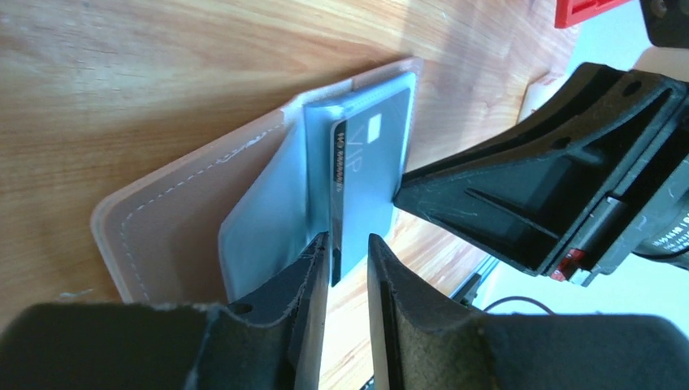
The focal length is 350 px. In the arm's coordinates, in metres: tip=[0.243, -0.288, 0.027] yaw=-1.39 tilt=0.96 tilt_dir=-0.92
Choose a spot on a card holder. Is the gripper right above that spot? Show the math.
Card holder: at (156, 221)
Spot straight below the gripper: (337, 235)
Gap right in the picture ≈ -0.064 m
Gap up in the picture ≈ 0.033 m
Picture right, in the arm's axes = (cos(yaw), sin(yaw)) = (cos(-1.39), sin(-1.39)) = (0.180, -0.984)
Picture up, in the arm's axes = (-sin(yaw), cos(yaw)) = (0.984, 0.180)
Move = gap right * picture right + gap up * picture up = -0.064 * (0.180, -0.984) + 0.033 * (0.984, 0.180) = (0.021, 0.069) m
New position = tip + move = (0.243, -0.288) + (0.021, 0.069) = (0.264, -0.219) m
Length of the move = sqrt(0.021^2 + 0.069^2) = 0.072 m
Lined up (within 0.02 m)? 0.072 >= 0.02, so no
